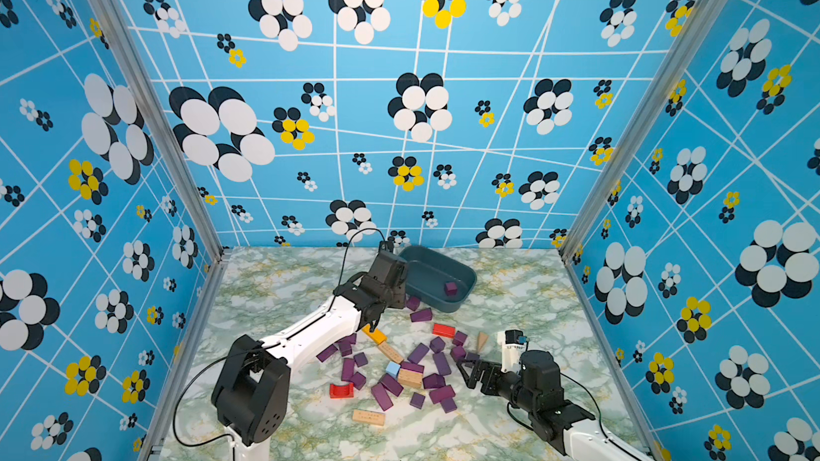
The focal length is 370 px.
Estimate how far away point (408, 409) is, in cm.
89.8
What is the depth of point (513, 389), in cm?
73.5
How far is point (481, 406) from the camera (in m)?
0.900
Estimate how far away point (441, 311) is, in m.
1.075
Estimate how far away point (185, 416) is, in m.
0.886
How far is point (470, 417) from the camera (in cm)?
88.3
